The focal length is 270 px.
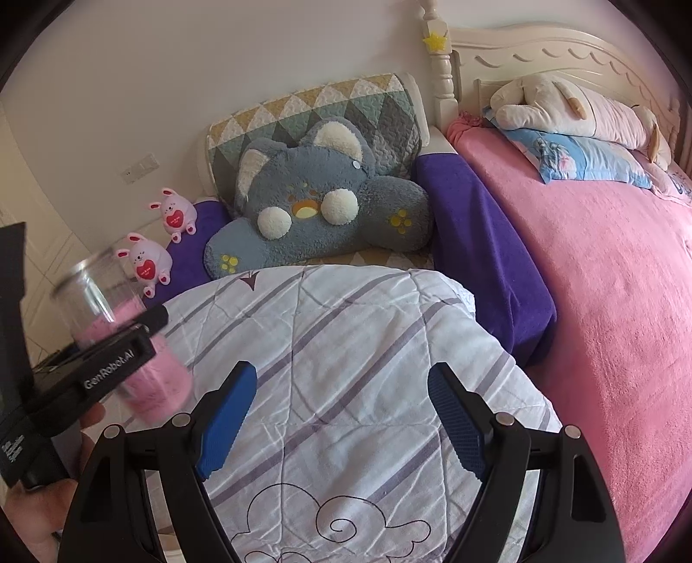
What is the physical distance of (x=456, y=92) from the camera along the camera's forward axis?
65.1 centimetres

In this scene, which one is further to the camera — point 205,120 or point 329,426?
point 205,120

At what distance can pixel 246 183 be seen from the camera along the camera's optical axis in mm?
678

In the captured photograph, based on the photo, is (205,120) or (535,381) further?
(205,120)

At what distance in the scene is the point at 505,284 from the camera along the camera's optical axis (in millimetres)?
352

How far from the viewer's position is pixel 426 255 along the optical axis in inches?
25.55

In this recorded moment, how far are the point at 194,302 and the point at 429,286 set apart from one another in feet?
0.84

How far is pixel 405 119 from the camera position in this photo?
24.51 inches

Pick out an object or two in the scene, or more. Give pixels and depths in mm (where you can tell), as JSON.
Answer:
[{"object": "white plush dog", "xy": [575, 113]}, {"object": "pink blanket", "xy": [606, 303]}, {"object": "cup", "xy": [160, 383], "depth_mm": 149}, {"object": "white striped quilt", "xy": [346, 347], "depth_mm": 203}, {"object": "purple blanket", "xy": [485, 243], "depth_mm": 404}, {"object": "grey plush cushion", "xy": [312, 204], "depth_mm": 646}]

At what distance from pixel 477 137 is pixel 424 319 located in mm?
782

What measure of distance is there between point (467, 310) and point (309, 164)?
1.836 ft

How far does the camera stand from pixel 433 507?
0.390ft

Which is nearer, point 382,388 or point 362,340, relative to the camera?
point 382,388

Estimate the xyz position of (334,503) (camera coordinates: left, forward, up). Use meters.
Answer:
(0.004, 0.135, -0.135)

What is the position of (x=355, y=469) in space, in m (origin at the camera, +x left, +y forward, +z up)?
(-0.010, 0.147, -0.113)

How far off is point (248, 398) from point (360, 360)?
0.346 feet

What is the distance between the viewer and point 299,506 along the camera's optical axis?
0.14 m

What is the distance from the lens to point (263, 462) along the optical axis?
16.1 cm
